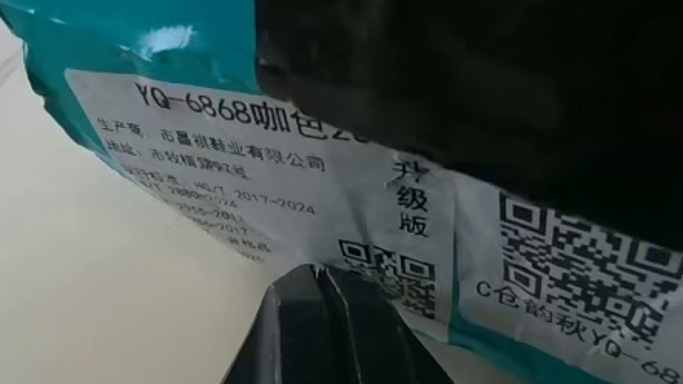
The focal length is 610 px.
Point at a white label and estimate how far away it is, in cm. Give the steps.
Position in the image: (276, 182)
Edges: (77, 98), (453, 259)
Size in the image = √((453 - 77)² + (259 - 98)²) = 409 px
Actual size ≈ 5.9 cm
Distance from the camera = focal length · actual size / size in the image = 610 · 5.9 / 409 = 8.8 cm
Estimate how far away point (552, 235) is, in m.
0.063
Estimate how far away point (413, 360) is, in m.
0.073
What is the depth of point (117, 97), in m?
0.085
